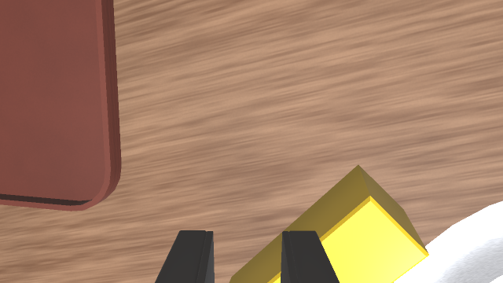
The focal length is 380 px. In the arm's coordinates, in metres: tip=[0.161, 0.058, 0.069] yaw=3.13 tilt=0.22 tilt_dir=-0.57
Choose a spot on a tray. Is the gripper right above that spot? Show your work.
Tray: at (58, 104)
Where the gripper would land: (280, 177)
Offset right in the picture ≈ -0.118 m
Offset up in the picture ≈ 0.035 m
Picture right, in the arm's axes = (cos(yaw), sin(yaw)) = (cos(3.13), sin(3.13)) = (-1.000, 0.012)
Picture up, in the arm's axes = (-sin(yaw), cos(yaw)) = (-0.012, -1.000)
Move = offset right × picture right + offset up × picture up = -0.118 × (-1.000, 0.012) + 0.035 × (-0.012, -1.000) = (0.118, -0.036) m
Goal = tip + move = (0.161, 0.058) + (0.118, -0.036) = (0.279, 0.022) m
Length of the move = √(0.118² + (-0.036)²) = 0.123 m
Lined up (within 0.02 m)? 0.123 ≥ 0.02, so no
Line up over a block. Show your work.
Block: at (350, 236)
Where the gripper would land: (280, 177)
Offset right in the picture ≈ 0.031 m
Offset up in the picture ≈ -0.007 m
Picture right, in the arm's axes = (cos(yaw), sin(yaw)) = (cos(3.13), sin(3.13)) = (-1.000, 0.012)
Picture up, in the arm's axes = (-sin(yaw), cos(yaw)) = (-0.012, -1.000)
Move = offset right × picture right + offset up × picture up = 0.031 × (-1.000, 0.012) + (-0.007) × (-0.012, -1.000) = (-0.031, 0.007) m
Goal = tip + move = (0.161, 0.058) + (-0.031, 0.007) = (0.130, 0.065) m
Length of the move = √((-0.031)² + 0.007²) = 0.032 m
Lined up to begin with (within 0.02 m)? 0.032 ≥ 0.02, so no
